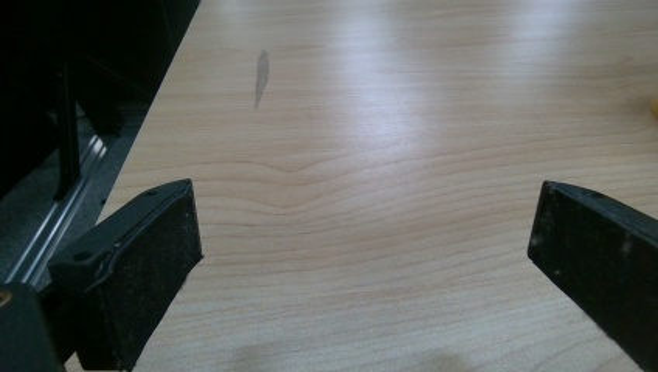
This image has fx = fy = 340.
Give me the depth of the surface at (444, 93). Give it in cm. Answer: 25.8 cm
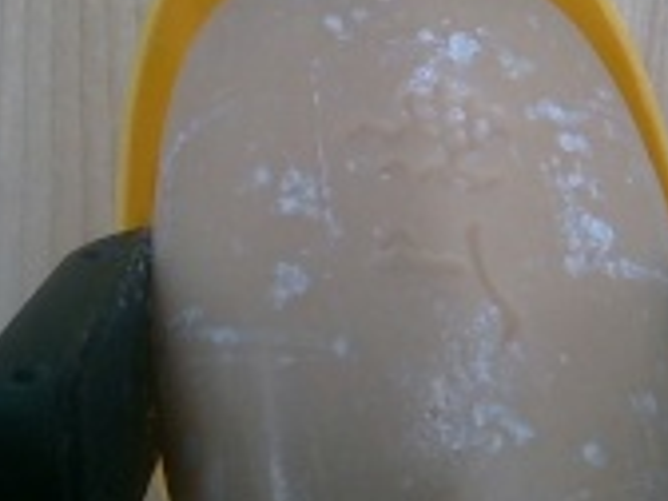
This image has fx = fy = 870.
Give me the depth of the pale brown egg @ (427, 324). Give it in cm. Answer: 7.3 cm
